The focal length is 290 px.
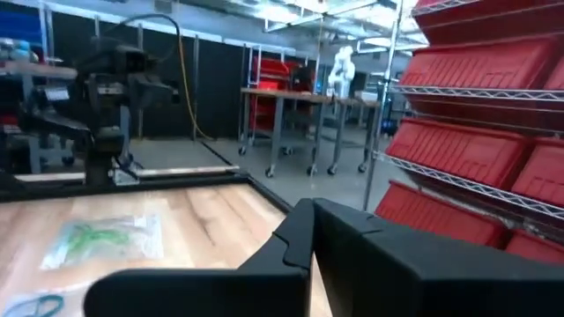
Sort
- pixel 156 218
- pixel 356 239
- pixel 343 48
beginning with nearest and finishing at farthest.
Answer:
pixel 356 239 → pixel 156 218 → pixel 343 48

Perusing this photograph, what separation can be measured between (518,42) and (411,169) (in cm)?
58.7

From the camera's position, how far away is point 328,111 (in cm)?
371.1

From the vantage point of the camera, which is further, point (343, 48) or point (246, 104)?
point (246, 104)

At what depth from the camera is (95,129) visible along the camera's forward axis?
0.606 metres

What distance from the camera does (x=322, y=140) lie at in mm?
4228

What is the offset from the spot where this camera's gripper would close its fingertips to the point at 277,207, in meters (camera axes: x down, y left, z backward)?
(0.091, 0.027, -0.561)

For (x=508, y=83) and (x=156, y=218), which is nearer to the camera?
(x=156, y=218)

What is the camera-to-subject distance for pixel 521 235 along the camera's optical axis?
39.54 inches

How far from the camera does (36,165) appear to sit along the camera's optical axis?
225.4 centimetres

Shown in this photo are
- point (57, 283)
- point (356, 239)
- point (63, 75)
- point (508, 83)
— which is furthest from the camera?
point (63, 75)

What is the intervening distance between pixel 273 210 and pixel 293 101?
3.455 meters

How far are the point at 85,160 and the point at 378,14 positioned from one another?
5330 mm

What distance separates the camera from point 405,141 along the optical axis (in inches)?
53.84

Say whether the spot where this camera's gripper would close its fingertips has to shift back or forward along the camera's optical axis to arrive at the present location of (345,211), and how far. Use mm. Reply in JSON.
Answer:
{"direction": "back", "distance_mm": 20}

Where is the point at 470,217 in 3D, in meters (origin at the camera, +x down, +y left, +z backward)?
(0.231, -0.756, -1.155)

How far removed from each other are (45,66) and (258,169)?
2287 millimetres

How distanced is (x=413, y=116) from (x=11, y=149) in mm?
3039

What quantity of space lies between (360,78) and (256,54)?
6.117 ft

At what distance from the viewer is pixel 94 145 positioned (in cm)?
60.6

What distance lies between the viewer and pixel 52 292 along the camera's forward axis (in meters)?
0.346

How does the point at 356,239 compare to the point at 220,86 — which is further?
the point at 220,86

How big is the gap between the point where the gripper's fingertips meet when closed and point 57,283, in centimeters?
41.6

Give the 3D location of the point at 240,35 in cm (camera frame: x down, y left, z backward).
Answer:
(-211.7, 74.6, -484.6)

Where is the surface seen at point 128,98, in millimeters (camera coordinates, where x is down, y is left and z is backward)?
(-114, 285, -521)

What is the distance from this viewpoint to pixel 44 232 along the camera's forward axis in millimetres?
474

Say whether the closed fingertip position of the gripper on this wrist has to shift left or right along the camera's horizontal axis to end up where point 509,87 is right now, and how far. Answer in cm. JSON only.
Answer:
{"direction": "right", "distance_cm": 74.5}
